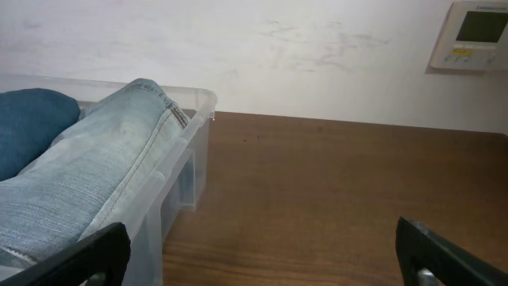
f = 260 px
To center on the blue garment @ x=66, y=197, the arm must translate left.
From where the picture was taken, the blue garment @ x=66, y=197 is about 7.1in away.
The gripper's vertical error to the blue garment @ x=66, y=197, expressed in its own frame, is 1.6in down.
